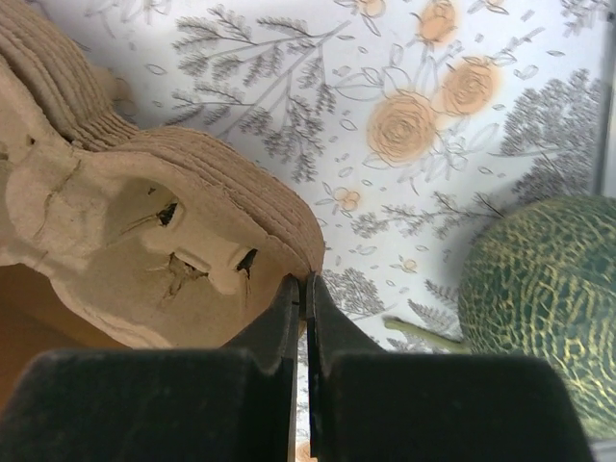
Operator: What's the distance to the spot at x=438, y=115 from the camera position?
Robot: 0.213 meters
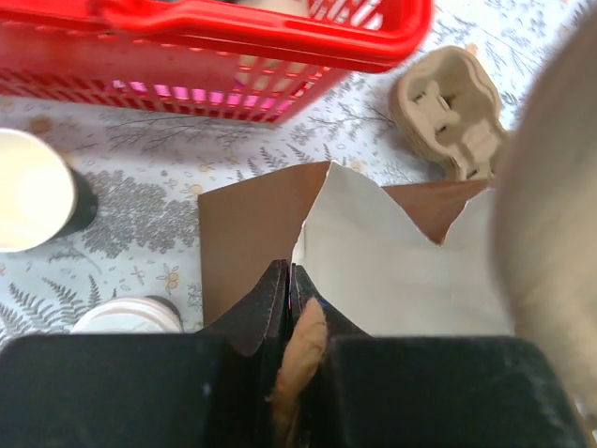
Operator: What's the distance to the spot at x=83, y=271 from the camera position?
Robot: 0.366 meters
